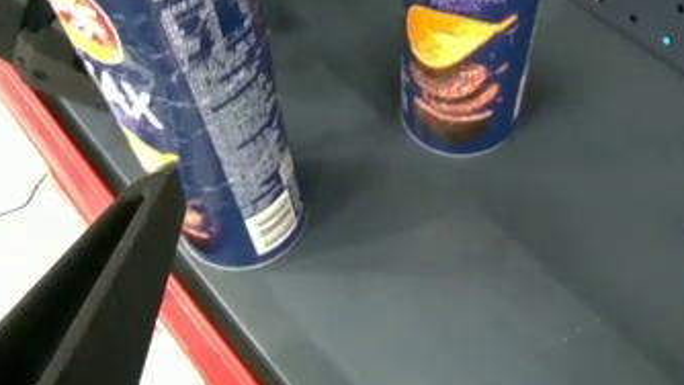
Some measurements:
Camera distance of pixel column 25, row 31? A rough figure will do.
~0.38 m
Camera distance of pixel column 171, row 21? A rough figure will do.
~0.19 m
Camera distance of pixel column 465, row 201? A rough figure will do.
~0.34 m
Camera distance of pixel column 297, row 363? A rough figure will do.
~0.30 m
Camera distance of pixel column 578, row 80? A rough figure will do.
~0.37 m
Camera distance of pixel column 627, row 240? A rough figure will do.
~0.32 m
